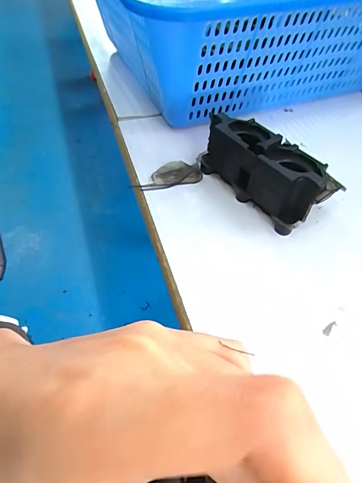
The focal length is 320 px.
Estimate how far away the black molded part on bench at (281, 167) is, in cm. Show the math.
Edges: (211, 113), (321, 202)
Physical size ~ 11.5 cm
Size in pixels = sqrt((321 - 211)**2 + (202 - 113)**2) = 141 px
Depth = focal length * physical size / size in pixels = 320 * 11.5 / 141 = 26.1 cm
